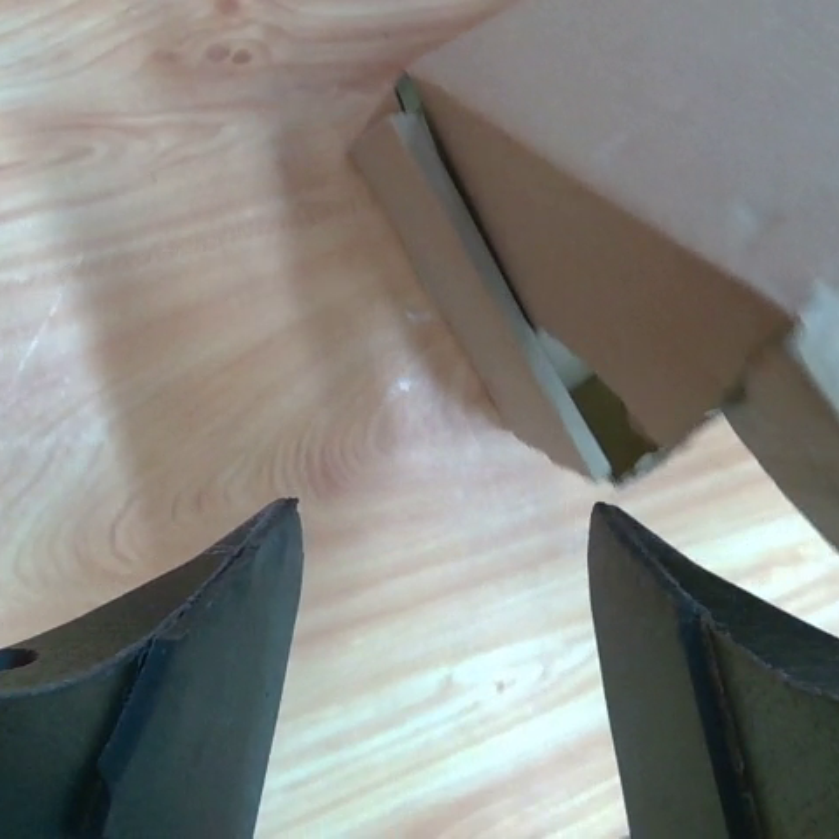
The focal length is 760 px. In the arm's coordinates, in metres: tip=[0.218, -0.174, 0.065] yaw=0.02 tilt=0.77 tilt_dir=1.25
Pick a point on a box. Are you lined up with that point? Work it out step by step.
Box: pixel (794, 214)
Going straight down, the gripper lands at: (374, 453)
Offset right in the image ≈ 0.026 m
Offset up in the image ≈ 0.053 m
Image right, in the arm's axes = (cos(yaw), sin(yaw)) = (cos(0.02), sin(0.02)) = (1.000, 0.020)
Image up, in the arm's axes = (-sin(yaw), cos(yaw)) = (-0.020, 1.000)
Move = offset right × image right + offset up × image up = 0.026 × (1.000, 0.020) + 0.053 × (-0.020, 1.000) = (0.025, 0.054) m
New position = tip + move = (0.218, -0.174) + (0.025, 0.054) = (0.243, -0.120) m
Distance to move = √(0.025² + 0.054²) = 0.060 m
Lined up (within 0.02 m)? 0.060 ≥ 0.02, so no
